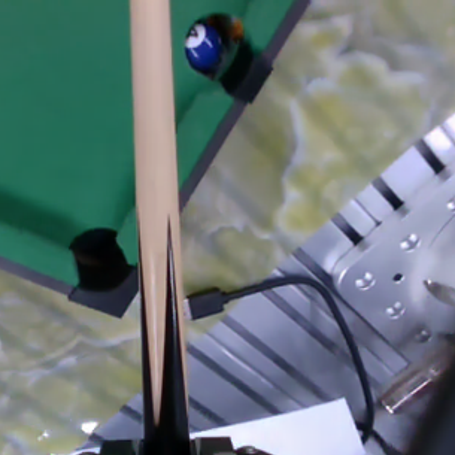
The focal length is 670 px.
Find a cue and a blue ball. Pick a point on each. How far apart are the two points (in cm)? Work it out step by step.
Cue: at (170, 427), depth: about 16.2 cm
Blue ball: at (203, 39), depth: about 38.2 cm
Difference in the image plane: about 17.2 cm
Depth difference = 38.2 - 16.2 = 22.0 cm
Straight-line distance = sqrt(difference in the image plane^2 + depth difference^2) = sqrt(17.2^2 + 22.0^2) = 27.9 cm
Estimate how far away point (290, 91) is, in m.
0.464
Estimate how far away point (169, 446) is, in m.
0.161
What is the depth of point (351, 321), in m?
0.582
